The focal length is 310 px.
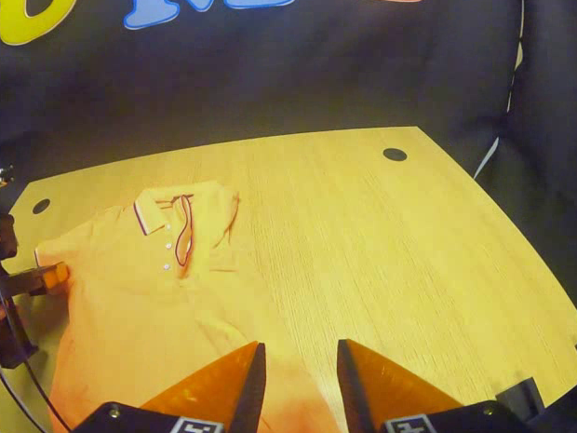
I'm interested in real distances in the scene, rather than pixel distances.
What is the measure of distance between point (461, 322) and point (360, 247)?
0.19m

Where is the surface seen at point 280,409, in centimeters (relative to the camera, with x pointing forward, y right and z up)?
(24.7, -1.0, -22.4)

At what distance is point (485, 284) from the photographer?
345mm

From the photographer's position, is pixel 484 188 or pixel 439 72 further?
pixel 484 188

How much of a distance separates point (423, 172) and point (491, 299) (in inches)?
13.24

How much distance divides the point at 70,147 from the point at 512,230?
101.2cm

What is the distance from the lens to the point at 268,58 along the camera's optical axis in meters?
0.56

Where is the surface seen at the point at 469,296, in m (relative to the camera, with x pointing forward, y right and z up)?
(0.335, 0.242, -0.122)

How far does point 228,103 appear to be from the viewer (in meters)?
0.63

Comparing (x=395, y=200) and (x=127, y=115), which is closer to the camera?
(x=395, y=200)

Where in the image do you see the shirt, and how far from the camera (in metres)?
[140, 316], 0.337 metres

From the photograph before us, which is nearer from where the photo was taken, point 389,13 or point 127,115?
point 389,13

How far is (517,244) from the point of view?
39.1cm

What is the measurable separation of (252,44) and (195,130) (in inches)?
10.48

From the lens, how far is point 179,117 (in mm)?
630

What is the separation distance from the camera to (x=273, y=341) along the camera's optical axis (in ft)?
1.02

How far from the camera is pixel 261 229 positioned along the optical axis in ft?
1.52

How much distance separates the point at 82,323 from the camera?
31.6 centimetres
